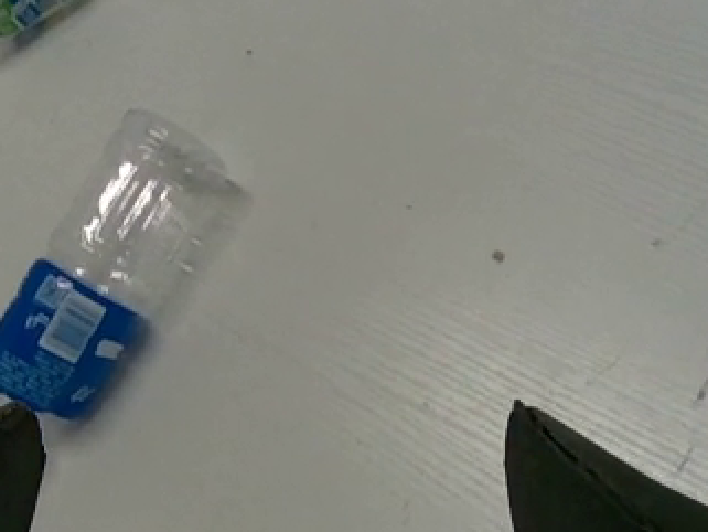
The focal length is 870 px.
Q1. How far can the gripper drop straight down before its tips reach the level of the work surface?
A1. 26.7 centimeters.

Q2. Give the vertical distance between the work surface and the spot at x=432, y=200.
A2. 0.0 centimeters.

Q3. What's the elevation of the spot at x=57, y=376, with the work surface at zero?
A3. 4.9 centimeters.

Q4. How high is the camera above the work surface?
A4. 40.2 centimeters.

